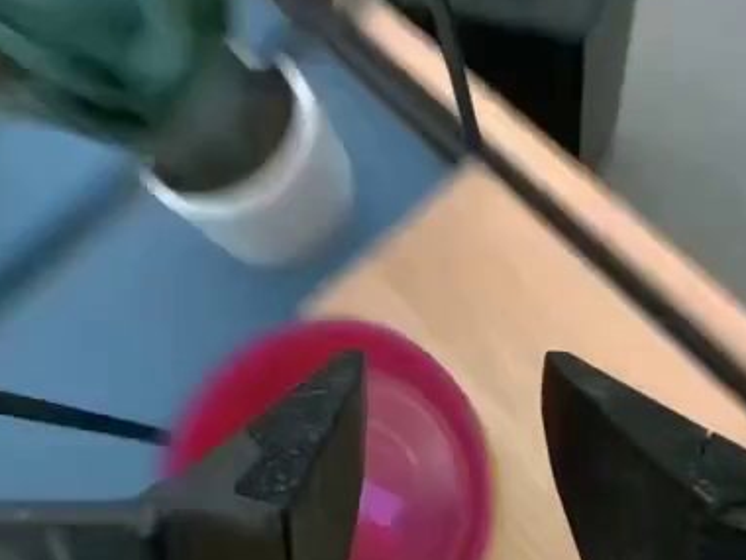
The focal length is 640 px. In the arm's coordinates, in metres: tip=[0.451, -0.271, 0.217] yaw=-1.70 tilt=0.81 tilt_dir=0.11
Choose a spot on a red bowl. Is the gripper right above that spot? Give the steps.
Red bowl: pixel (423, 523)
Going straight down, the gripper lands at: (518, 479)
Offset right in the image ≈ -0.033 m
Offset up in the image ≈ -0.018 m
Image right, in the arm's axes = (cos(yaw), sin(yaw)) = (cos(-1.70), sin(-1.70)) = (-0.129, -0.992)
Image up, in the arm's axes = (-sin(yaw), cos(yaw)) = (0.992, -0.129)
Move = offset right · image right + offset up · image up = -0.033 · (-0.129, -0.992) + (-0.018) · (0.992, -0.129) = (-0.014, 0.035) m
New position = tip + move = (0.451, -0.271) + (-0.014, 0.035) = (0.437, -0.236) m
Length of the move = √((-0.014)² + 0.035²) = 0.038 m
Lined up (within 0.02 m)? 0.038 ≥ 0.02, so no
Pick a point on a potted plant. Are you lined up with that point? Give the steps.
Potted plant: pixel (97, 6)
Going straight down, the gripper lands at: (518, 479)
Offset right in the image ≈ -0.125 m
Offset up in the image ≈ 0.148 m
Image right, in the arm's axes = (cos(yaw), sin(yaw)) = (cos(-1.70), sin(-1.70)) = (-0.129, -0.992)
Image up, in the arm's axes = (-sin(yaw), cos(yaw)) = (0.992, -0.129)
Move = offset right · image right + offset up · image up = -0.125 · (-0.129, -0.992) + 0.148 · (0.992, -0.129) = (0.163, 0.105) m
New position = tip + move = (0.451, -0.271) + (0.163, 0.105) = (0.614, -0.166) m
Length of the move = √(0.163² + 0.105²) = 0.194 m
Lined up (within 0.02 m)? 0.194 ≥ 0.02, so no
